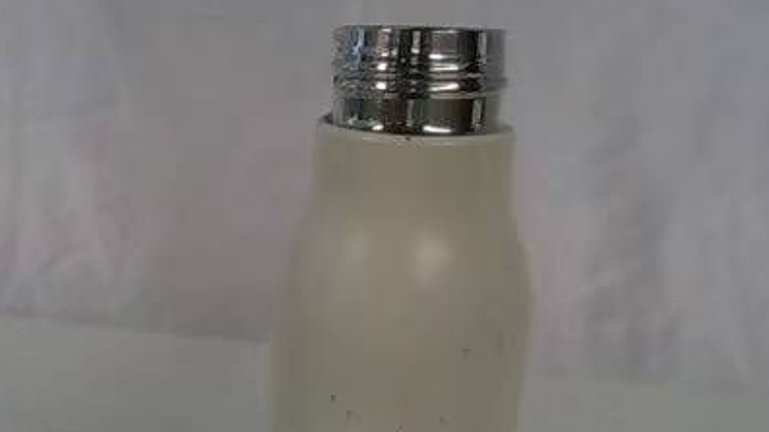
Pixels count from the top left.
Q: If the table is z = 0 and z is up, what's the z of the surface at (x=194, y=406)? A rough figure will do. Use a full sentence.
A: Measured up from the table, the surface at (x=194, y=406) is at 0.00 m.
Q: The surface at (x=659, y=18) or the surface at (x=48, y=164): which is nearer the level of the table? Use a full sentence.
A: Of the surface at (x=659, y=18) and the surface at (x=48, y=164), the surface at (x=48, y=164) is lower.
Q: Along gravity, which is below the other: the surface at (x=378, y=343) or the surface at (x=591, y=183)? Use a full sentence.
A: Of the surface at (x=378, y=343) and the surface at (x=591, y=183), the surface at (x=591, y=183) is lower.
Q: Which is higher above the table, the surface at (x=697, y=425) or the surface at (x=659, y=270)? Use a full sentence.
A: The one that's higher is the surface at (x=659, y=270).
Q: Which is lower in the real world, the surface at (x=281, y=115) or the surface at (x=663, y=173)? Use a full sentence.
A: Of the surface at (x=281, y=115) and the surface at (x=663, y=173), the surface at (x=663, y=173) is lower.
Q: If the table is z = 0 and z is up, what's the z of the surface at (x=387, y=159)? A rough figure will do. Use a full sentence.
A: Relative to the table, the height of the surface at (x=387, y=159) is 0.20 m.
